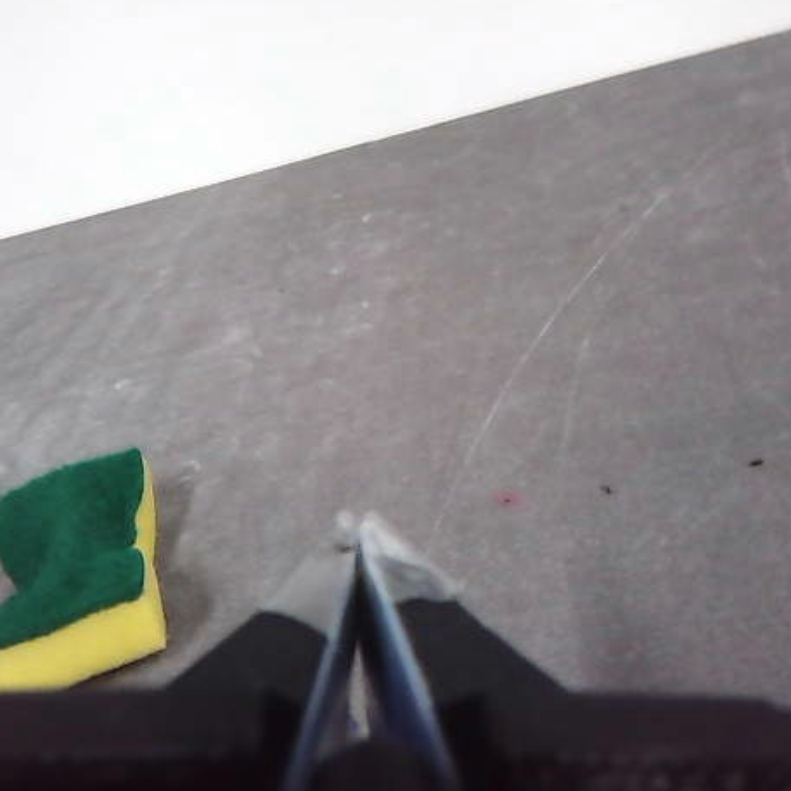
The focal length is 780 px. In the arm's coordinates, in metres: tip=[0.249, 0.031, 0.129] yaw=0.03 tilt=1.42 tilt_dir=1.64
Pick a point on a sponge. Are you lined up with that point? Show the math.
Sponge: pixel (70, 572)
Where the gripper would land if lowered straight down: below the image
Offset right in the image ~ -0.132 m
Offset up in the image ~ 0.115 m
Image right, in the arm's axes = (cos(yaw), sin(yaw)) = (cos(0.03), sin(0.03)) = (1.000, 0.030)
Image up, in the arm's axes = (-sin(yaw), cos(yaw)) = (-0.030, 1.000)
Move = offset right * image right + offset up * image up = -0.132 * (1.000, 0.030) + 0.115 * (-0.030, 1.000) = (-0.135, 0.111) m
Goal = tip + move = (0.249, 0.031) + (-0.135, 0.111) = (0.114, 0.142) m
Distance to move = sqrt((-0.135)**2 + 0.111**2) = 0.175 m
Lined up (within 0.02 m)? 0.175 >= 0.02, so no
